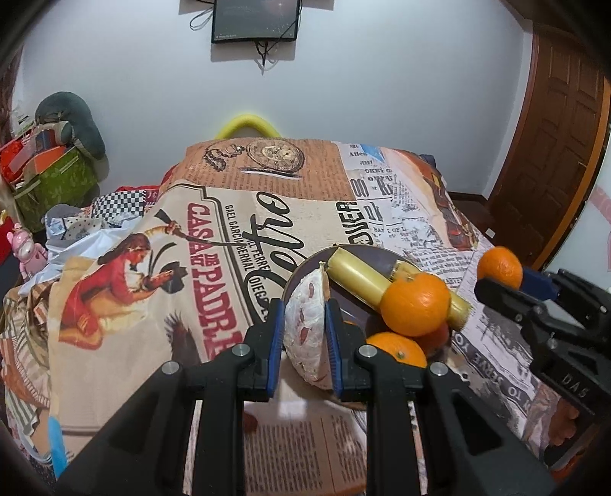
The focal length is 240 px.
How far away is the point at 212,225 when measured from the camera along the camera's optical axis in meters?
0.329

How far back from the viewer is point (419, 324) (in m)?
0.164

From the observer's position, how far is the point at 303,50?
863 mm

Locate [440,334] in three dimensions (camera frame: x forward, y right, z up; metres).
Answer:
(0.188, 0.129, -0.085)

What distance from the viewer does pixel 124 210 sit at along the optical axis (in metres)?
0.563

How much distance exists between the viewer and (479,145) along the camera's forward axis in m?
1.398

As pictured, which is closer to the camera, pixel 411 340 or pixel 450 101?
pixel 411 340

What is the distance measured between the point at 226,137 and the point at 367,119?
795mm

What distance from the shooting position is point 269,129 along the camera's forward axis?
1118 mm

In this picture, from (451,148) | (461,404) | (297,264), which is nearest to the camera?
(461,404)

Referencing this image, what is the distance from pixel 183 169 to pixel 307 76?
3.123ft

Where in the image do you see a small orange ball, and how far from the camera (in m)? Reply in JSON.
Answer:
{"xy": [499, 267], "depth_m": 0.111}

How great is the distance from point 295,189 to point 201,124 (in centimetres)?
95.7

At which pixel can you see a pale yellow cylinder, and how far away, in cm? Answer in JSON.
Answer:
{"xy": [359, 279], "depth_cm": 23.5}

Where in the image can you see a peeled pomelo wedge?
(306, 336)

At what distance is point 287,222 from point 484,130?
194.2 centimetres

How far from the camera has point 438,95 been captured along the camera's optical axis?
1103mm

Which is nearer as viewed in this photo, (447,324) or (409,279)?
(409,279)

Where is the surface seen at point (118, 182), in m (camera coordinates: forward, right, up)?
(1.080, -1.173, 0.394)

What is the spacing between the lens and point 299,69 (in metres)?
0.937
